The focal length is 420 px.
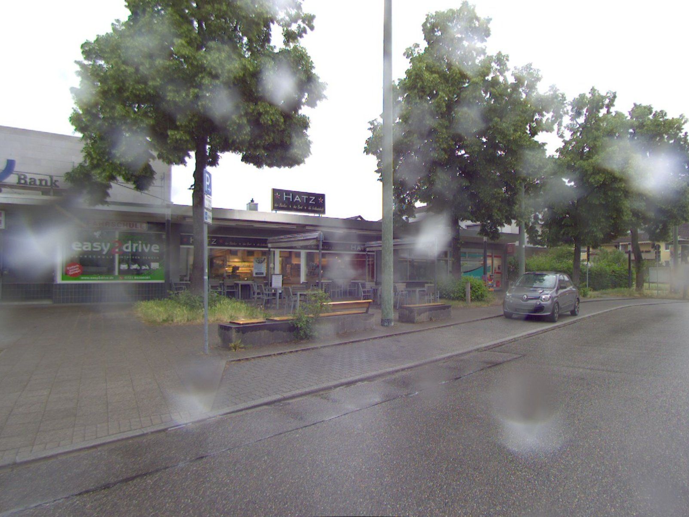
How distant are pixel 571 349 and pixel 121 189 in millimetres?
17134

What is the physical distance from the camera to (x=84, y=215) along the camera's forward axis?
17379 millimetres

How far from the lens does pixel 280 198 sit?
66.6 feet

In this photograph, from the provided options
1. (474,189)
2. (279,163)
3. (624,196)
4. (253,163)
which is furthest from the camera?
(624,196)

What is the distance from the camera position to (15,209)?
1627 cm

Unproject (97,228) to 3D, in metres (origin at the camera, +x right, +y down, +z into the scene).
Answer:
(-11.43, -1.35, 20.12)

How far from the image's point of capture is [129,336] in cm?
913

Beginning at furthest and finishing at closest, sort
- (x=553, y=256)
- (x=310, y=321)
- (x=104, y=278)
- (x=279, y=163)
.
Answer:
(x=553, y=256), (x=104, y=278), (x=279, y=163), (x=310, y=321)

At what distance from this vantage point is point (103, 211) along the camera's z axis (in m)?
16.9

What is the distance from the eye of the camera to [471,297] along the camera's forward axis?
18.9 metres

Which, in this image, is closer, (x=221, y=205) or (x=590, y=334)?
(x=590, y=334)

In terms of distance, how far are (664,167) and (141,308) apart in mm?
29786

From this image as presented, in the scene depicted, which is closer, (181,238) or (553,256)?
(181,238)

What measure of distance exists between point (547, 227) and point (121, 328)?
22.3 metres

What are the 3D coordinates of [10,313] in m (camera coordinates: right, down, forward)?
(-9.95, 1.58, 13.04)

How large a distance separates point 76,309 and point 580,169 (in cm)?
2398

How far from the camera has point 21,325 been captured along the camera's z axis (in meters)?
10.7

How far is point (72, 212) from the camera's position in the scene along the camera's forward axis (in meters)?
17.0

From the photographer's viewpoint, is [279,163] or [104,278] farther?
[104,278]

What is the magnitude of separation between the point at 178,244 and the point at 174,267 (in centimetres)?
103

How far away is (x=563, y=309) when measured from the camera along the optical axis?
15.4 meters

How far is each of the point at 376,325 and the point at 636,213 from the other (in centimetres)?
2408

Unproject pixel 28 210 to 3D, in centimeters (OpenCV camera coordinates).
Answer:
(-1188, -172, 1646)
